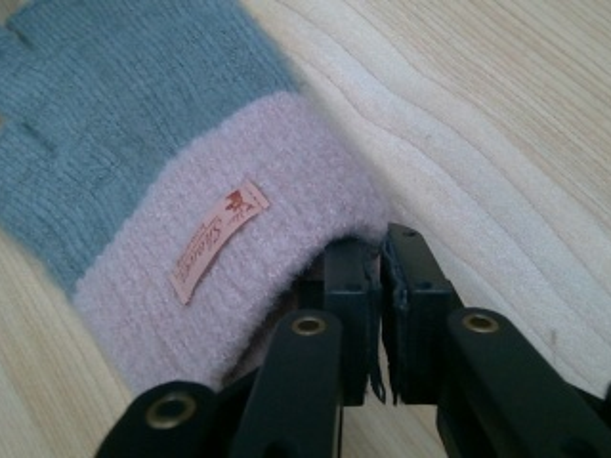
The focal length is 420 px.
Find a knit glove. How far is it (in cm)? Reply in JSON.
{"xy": [155, 109], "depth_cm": 12.4}
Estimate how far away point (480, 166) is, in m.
0.142
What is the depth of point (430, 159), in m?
0.143
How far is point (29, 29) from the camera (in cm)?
13.8
